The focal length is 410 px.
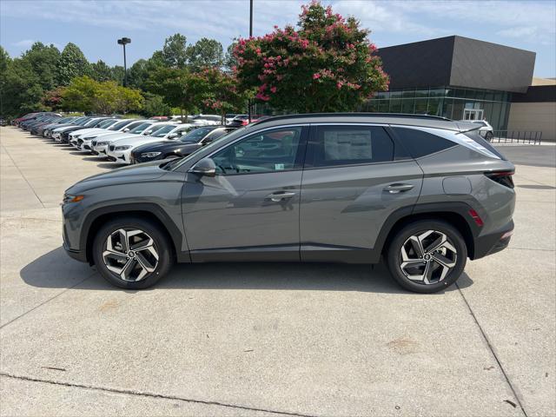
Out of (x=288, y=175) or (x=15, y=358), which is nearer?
(x=15, y=358)

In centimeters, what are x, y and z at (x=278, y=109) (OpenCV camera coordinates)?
(2, -362, 1488)

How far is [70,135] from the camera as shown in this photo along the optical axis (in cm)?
1927

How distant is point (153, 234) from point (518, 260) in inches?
168

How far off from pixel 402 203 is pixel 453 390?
168 cm

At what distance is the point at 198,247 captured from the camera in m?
3.94

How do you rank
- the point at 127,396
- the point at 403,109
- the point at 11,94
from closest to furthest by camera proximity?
the point at 127,396, the point at 403,109, the point at 11,94

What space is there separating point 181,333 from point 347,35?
40.1 feet

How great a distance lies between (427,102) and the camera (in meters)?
34.1

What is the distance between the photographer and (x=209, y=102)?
24922 millimetres

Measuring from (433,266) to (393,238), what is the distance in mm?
469

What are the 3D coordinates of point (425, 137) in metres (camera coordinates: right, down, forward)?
(1.43, -0.69, 3.94)

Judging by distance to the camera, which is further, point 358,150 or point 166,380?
point 358,150

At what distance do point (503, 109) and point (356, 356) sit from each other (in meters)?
43.5

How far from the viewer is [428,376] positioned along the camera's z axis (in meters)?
2.74

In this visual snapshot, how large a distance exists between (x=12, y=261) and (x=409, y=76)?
116ft

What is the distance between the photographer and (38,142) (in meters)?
24.6

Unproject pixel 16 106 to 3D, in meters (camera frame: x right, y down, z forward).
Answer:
(-40.09, -15.62, 62.00)

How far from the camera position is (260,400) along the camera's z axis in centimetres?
253

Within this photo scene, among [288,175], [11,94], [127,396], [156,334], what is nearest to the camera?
[127,396]

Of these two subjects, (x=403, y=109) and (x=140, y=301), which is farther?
(x=403, y=109)

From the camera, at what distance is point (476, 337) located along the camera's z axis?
10.5 feet

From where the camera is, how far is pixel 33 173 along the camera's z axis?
11977 millimetres
